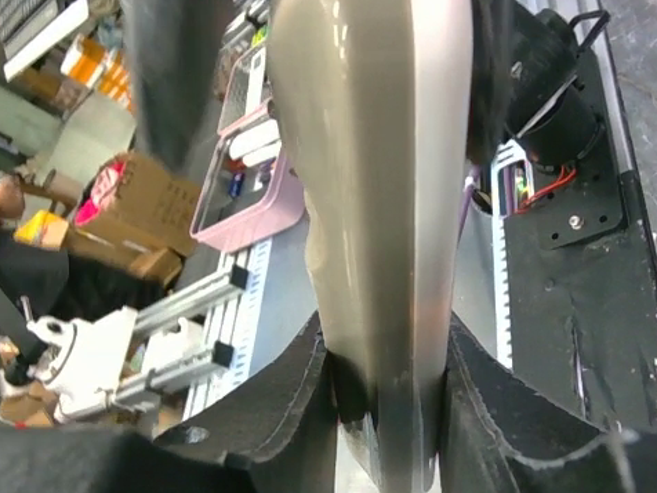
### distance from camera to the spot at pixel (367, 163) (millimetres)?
Approximately 67 mm

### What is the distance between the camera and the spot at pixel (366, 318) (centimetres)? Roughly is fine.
Approximately 9 cm

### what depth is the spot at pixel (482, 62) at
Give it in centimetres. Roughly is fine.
Approximately 7 cm

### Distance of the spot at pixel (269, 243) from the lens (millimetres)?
Approximately 807 mm

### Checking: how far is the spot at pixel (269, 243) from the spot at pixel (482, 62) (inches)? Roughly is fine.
Approximately 29 in

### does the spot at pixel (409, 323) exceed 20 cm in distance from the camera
No

